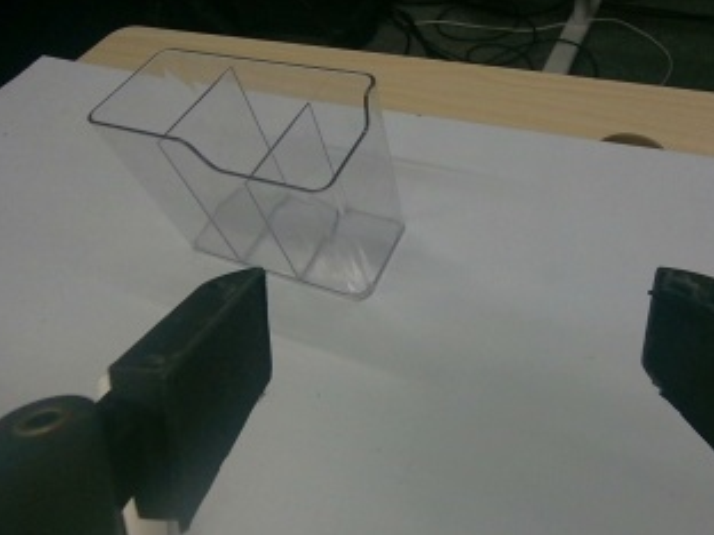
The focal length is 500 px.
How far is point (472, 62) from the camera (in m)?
1.394
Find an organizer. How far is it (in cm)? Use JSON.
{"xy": [246, 136], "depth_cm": 27.0}
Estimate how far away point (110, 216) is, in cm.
34.0
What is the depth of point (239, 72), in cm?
24.8
